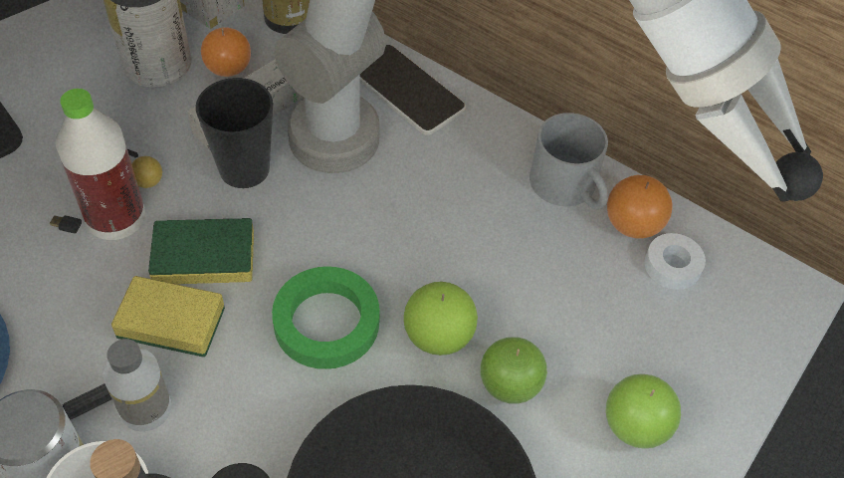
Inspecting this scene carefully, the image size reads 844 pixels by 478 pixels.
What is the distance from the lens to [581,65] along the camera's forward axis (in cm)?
147.6

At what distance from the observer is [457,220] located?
3.852 ft

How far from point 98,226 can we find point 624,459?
2.055ft

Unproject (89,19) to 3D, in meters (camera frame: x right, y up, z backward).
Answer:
(-0.451, 0.297, -1.346)

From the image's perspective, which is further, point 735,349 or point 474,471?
point 735,349

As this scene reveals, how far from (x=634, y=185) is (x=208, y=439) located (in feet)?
1.780

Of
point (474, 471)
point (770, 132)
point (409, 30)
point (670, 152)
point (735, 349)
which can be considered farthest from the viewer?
point (409, 30)

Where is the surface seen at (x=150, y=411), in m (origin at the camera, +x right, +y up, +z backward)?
(-0.266, -0.169, -0.975)

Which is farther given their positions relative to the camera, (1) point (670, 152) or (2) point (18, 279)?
(1) point (670, 152)

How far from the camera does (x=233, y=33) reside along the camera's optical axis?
4.138ft

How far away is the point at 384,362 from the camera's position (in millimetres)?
1059

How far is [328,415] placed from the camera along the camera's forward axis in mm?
972

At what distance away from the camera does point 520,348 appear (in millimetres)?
1005

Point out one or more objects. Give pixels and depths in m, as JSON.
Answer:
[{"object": "ball", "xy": [146, 171], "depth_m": 1.154}, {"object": "sponge", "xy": [202, 251], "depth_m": 1.101}]

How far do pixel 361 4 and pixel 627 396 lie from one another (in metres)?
0.473

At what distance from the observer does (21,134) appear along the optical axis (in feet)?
3.976

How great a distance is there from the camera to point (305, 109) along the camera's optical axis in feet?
4.003

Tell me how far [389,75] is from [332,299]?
346 millimetres
